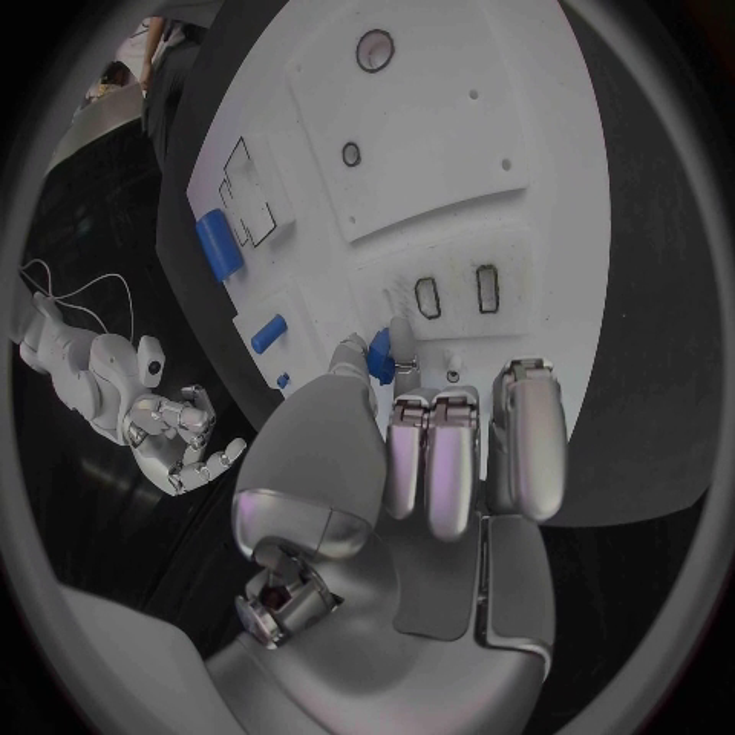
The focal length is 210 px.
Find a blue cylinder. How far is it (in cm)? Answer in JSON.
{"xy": [276, 325], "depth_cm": 18.7}
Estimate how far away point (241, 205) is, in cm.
14.0
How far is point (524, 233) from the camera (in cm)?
7.7
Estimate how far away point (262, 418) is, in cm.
47.9
